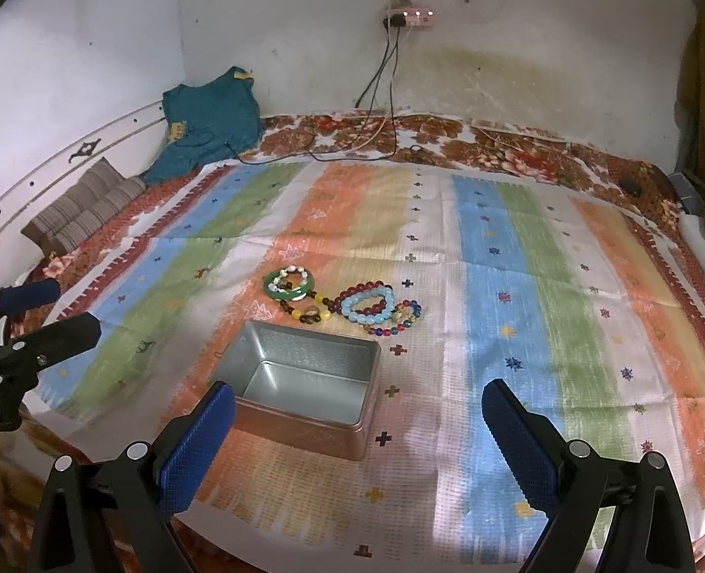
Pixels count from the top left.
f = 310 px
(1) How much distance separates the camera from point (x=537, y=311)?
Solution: 0.390 m
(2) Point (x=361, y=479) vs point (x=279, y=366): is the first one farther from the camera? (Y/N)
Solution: N
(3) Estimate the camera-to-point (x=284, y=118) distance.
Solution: 1.072 m
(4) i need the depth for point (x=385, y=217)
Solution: 0.579 m
